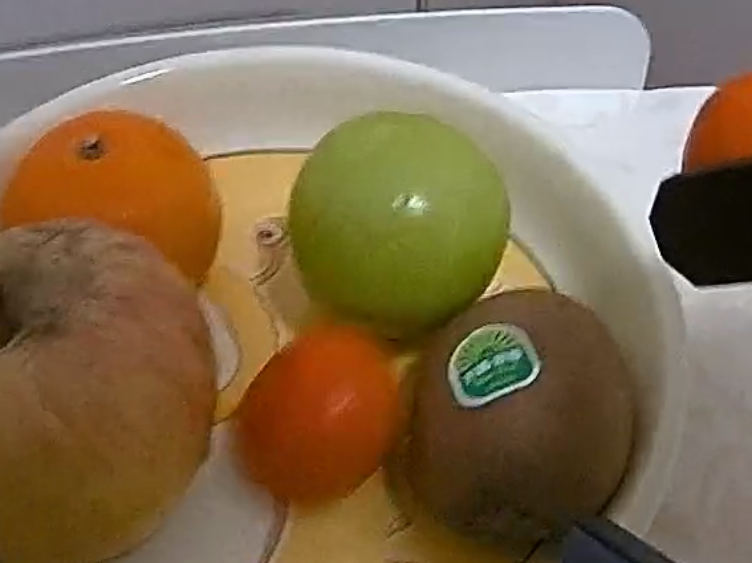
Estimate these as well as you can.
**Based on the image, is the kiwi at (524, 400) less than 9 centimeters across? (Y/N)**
Y.

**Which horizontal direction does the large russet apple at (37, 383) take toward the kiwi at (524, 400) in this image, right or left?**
Right.

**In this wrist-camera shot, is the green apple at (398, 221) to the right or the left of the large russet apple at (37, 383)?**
Right.

